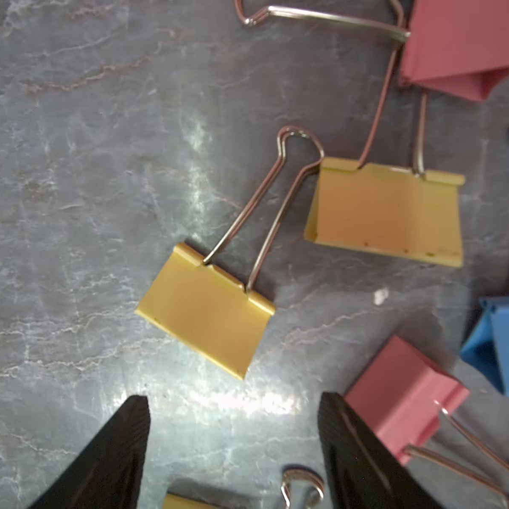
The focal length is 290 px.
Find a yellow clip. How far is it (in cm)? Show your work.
Position in the image: (211, 310)
Endpoints: (188, 345), (318, 140)
Span in the image = √((318 - 188)² + (345 - 140)²) = 243 px
True span ≈ 9.8 cm
Distance from the camera = focal length · true span / span in the image = 290 · 9.8 / 243 = 11.7 cm
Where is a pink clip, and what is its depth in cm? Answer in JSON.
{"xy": [397, 396], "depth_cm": 11.6}
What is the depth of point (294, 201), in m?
0.124
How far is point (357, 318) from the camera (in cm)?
13.0
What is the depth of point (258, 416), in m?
0.143
